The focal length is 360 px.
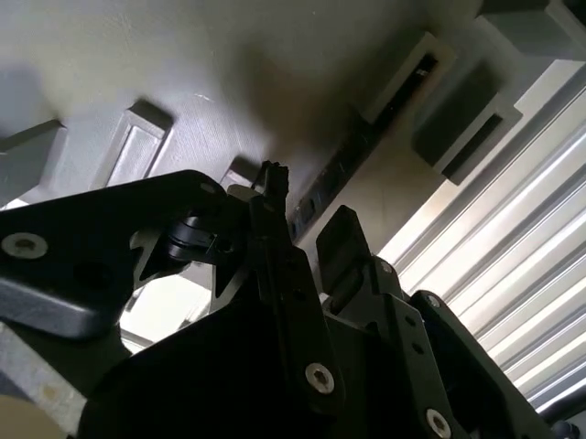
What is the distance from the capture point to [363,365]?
0.078 metres

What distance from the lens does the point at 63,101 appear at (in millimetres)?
149

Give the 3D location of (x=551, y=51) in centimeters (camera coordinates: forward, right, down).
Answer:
(12.8, 9.2, -6.0)

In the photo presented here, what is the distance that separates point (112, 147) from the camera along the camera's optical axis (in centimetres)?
15.0

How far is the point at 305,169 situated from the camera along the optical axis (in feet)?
0.543

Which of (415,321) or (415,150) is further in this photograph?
(415,150)

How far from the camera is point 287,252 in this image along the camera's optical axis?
9.3 cm

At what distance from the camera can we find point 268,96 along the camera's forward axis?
5.90 inches

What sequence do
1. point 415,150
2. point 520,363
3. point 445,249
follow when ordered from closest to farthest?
point 415,150 → point 445,249 → point 520,363

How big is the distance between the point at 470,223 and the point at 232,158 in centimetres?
12.8

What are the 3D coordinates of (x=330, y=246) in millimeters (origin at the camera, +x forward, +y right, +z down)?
(138, 14, 10)

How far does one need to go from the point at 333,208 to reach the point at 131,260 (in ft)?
0.315

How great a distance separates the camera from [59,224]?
72 mm

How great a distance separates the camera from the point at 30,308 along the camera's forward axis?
59 millimetres

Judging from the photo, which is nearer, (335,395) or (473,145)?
(335,395)

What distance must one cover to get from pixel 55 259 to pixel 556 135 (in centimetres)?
20.3

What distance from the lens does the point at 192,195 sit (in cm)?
10.0

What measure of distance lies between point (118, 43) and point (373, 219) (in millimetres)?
133

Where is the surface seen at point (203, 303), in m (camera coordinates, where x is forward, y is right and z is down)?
(0.212, -0.052, 0.049)

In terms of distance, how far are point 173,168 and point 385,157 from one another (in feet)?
0.315

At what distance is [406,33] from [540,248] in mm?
143

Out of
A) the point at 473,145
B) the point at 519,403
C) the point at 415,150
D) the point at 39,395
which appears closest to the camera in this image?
the point at 39,395

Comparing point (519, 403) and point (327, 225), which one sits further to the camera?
point (327, 225)
